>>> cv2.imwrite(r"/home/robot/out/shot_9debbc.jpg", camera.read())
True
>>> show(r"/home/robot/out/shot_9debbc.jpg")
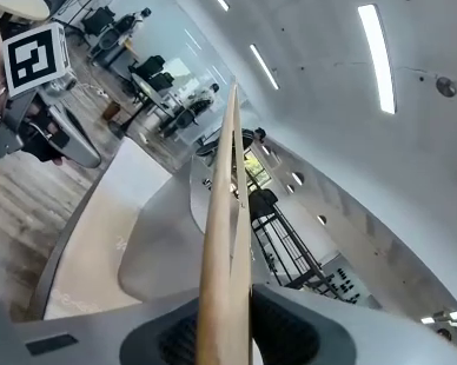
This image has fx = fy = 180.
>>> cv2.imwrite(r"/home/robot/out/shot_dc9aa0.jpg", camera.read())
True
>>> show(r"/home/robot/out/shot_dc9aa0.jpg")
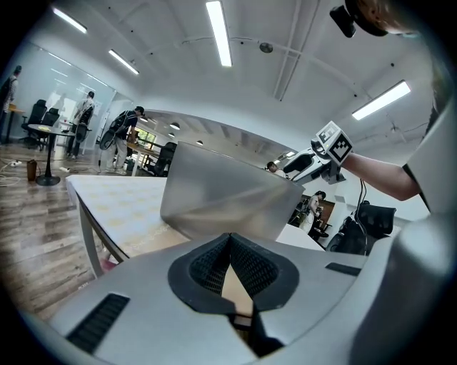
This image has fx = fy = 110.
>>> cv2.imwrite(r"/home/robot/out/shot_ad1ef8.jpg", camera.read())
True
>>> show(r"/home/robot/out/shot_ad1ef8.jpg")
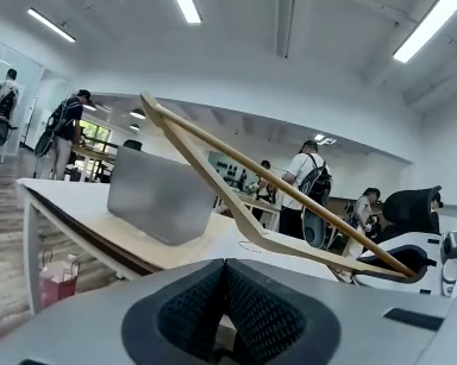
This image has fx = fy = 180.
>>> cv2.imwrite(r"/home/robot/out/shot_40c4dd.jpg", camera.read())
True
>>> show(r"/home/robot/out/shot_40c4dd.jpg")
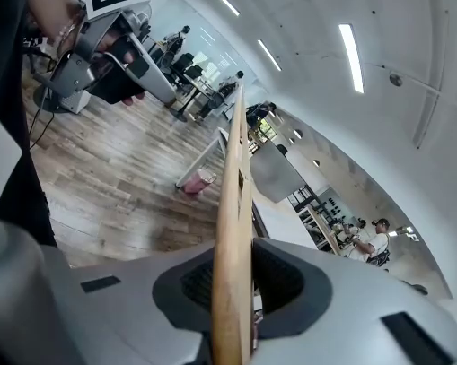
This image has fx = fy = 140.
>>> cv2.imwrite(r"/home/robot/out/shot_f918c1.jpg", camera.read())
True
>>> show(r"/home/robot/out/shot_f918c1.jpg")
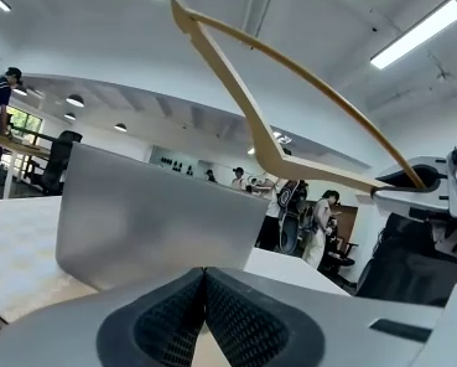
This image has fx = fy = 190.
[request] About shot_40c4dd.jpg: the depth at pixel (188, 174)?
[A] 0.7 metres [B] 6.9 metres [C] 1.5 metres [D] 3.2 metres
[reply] C
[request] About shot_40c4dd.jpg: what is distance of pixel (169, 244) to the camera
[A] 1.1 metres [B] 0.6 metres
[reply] A
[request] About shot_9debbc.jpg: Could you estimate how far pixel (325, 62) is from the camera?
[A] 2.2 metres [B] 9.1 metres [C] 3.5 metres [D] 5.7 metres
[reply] C
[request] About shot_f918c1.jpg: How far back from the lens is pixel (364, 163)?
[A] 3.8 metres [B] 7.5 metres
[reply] A
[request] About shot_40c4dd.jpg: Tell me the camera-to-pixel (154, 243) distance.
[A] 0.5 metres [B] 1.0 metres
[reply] B
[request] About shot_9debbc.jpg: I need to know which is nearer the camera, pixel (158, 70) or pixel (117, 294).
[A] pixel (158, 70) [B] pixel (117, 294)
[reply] B
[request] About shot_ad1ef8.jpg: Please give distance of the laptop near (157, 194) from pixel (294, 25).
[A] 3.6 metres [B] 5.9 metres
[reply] A
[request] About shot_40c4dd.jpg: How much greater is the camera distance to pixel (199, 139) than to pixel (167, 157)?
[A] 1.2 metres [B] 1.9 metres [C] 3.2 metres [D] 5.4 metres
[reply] A
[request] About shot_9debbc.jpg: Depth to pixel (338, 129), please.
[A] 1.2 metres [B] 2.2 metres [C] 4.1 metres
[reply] C
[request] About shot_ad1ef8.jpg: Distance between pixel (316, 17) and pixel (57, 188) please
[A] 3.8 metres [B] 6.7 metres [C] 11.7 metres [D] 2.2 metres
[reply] A
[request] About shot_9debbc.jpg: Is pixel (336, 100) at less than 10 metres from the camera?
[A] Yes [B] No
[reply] A
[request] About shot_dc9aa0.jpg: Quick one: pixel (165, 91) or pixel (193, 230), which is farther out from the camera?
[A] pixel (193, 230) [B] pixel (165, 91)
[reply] B
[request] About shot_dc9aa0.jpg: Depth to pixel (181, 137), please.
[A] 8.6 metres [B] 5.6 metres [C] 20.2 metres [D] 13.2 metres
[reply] B
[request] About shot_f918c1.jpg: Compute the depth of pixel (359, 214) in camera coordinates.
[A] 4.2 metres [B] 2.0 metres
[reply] A
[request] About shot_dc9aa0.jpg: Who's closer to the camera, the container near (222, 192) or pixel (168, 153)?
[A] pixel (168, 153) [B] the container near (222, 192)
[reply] B
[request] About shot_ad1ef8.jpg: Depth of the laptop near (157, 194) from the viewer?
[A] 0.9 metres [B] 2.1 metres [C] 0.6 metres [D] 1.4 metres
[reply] C
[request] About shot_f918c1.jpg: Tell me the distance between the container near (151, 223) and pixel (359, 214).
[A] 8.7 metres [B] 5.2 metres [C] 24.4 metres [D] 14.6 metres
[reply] B
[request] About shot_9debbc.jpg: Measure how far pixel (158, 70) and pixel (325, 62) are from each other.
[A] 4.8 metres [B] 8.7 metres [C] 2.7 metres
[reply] A
